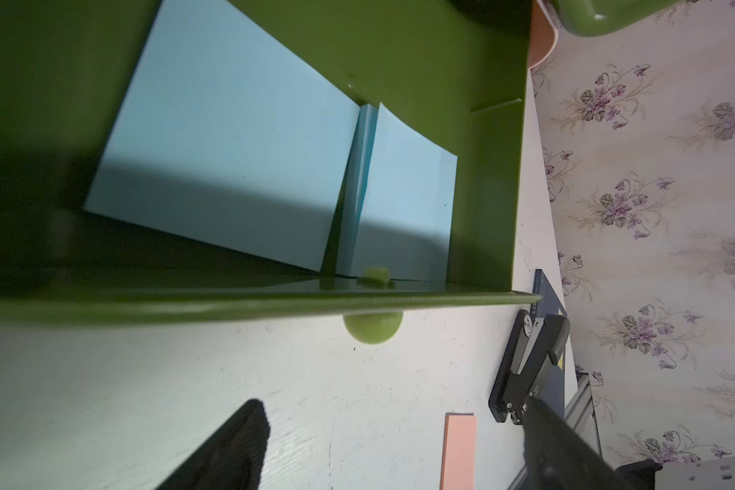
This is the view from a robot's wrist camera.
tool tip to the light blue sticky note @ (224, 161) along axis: 5 cm
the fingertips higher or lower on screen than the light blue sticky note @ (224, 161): lower
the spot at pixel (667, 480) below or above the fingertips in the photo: below
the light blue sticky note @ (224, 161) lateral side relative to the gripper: left
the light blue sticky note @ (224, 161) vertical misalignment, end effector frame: 6 cm up
